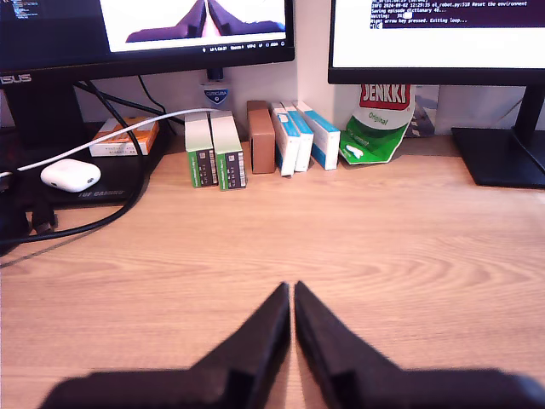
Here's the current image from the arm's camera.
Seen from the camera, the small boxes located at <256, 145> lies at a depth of 481 millimeters.
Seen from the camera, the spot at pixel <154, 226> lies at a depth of 401 millimeters.
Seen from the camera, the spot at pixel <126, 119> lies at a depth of 553 millimeters.
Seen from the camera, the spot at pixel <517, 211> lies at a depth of 404 millimeters.
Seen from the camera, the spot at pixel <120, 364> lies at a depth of 258 millimeters.
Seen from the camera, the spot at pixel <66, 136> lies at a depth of 508 millimeters.
